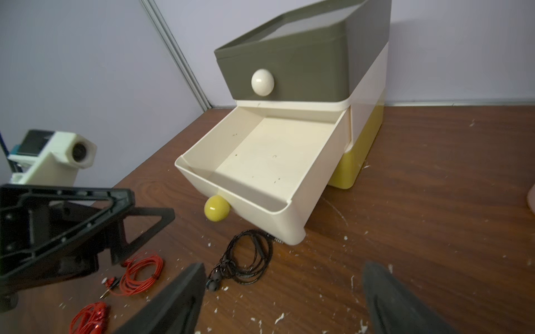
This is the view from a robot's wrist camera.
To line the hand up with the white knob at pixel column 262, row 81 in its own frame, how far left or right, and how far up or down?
Left: 1.9 centimetres, up: 7.4 centimetres
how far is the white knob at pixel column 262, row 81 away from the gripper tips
About 20.3 centimetres
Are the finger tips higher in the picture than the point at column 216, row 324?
Yes
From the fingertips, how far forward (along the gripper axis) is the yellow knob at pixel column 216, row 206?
About 11.3 centimetres
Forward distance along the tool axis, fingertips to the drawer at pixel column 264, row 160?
About 20.8 centimetres
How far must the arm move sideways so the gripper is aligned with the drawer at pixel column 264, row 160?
Left: 2.0 centimetres
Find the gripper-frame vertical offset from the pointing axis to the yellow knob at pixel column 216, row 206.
Down: 4.8 centimetres
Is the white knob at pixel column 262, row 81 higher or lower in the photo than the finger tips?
Higher
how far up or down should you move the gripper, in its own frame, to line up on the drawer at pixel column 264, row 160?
Down: 3.5 centimetres
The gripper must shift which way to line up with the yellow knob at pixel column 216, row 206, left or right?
Left
